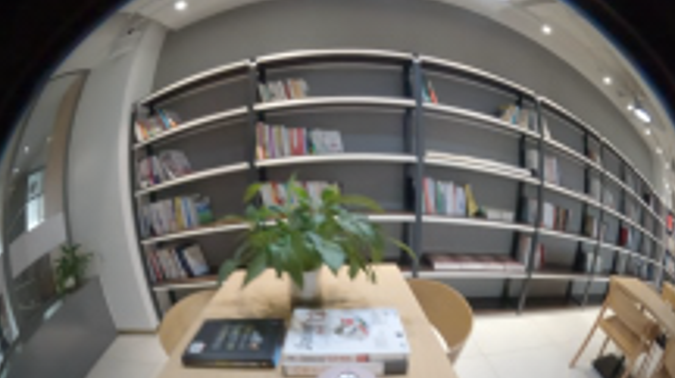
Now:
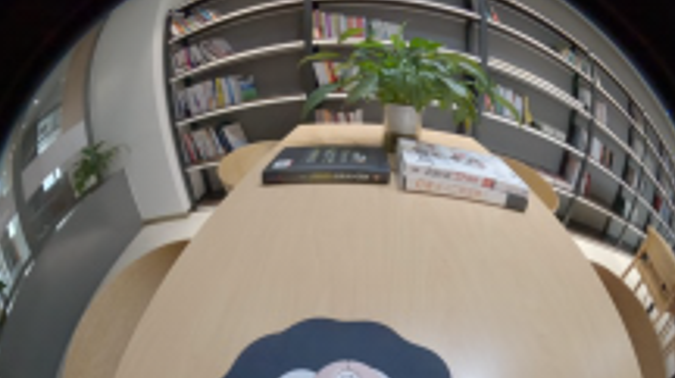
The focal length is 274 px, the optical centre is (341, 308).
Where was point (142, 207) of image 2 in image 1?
[116, 318]
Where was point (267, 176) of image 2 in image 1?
[185, 359]
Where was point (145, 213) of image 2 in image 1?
[119, 324]
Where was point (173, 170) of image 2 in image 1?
[141, 288]
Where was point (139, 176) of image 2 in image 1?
[111, 287]
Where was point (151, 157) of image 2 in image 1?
[121, 272]
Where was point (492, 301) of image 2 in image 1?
out of view
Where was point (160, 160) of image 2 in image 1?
[129, 277]
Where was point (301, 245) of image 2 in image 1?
out of view
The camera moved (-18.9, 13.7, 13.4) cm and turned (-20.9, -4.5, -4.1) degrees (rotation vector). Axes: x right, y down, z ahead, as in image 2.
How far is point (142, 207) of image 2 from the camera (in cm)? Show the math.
Match in image 1: (116, 318)
Lens distortion: too large to triangulate
Depth ≈ 191.7 cm
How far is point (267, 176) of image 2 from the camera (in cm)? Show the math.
Match in image 1: (185, 359)
Lens distortion: too large to triangulate
Depth ≈ 47.4 cm
